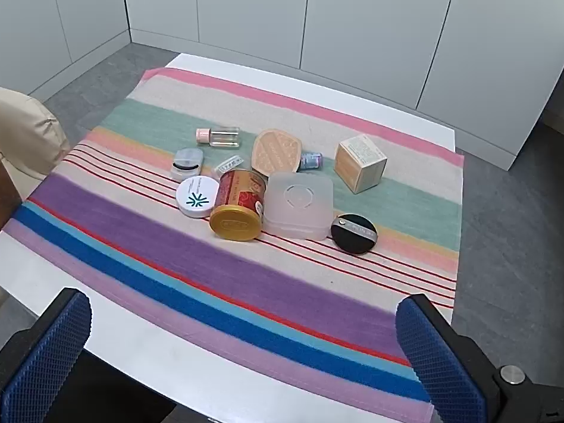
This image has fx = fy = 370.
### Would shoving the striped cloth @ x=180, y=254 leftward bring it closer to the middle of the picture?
No

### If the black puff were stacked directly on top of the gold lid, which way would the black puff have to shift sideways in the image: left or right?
Left

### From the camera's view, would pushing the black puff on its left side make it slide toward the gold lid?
No

